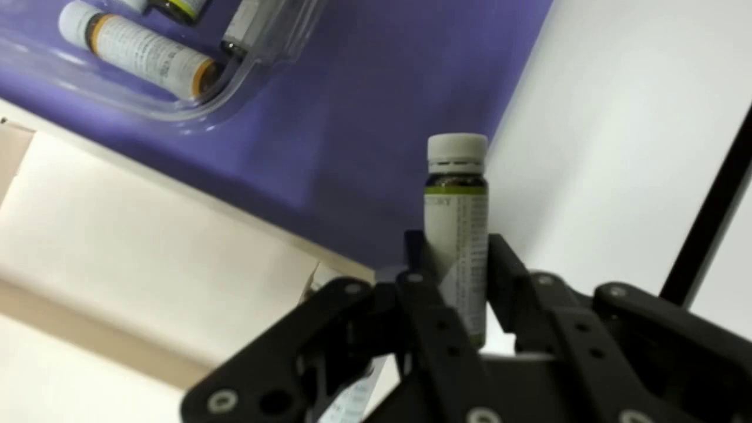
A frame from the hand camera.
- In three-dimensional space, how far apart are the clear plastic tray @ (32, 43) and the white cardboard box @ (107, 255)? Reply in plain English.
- The Euclidean distance from the clear plastic tray @ (32, 43) to the white cardboard box @ (107, 255) measures 119 millimetres.
